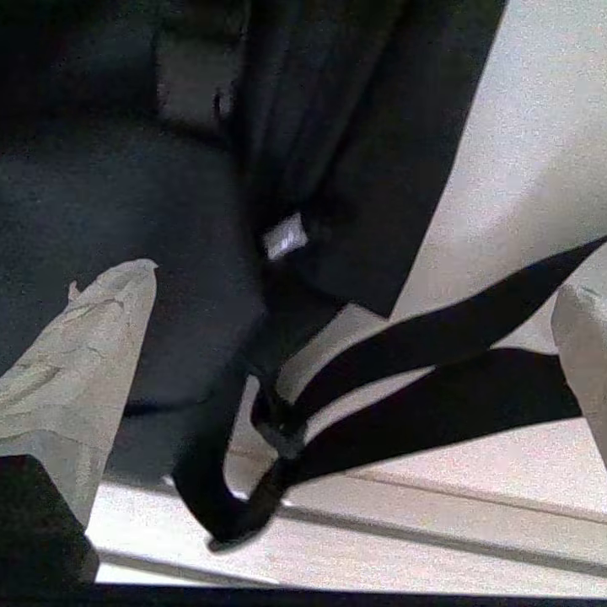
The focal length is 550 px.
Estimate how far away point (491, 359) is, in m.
0.28
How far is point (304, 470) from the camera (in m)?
0.27
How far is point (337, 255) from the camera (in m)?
0.24
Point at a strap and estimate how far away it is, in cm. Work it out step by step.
Location: (494, 390)
Endpoints: (443, 308), (497, 431)
Span in the image = √((497 − 443)² + (431 − 308)²) = 134 px
Physical span ≈ 6.7 cm
Distance from the camera = focal length × physical span ÷ span in the image = 550 × 6.7 ÷ 134 = 27.5 cm
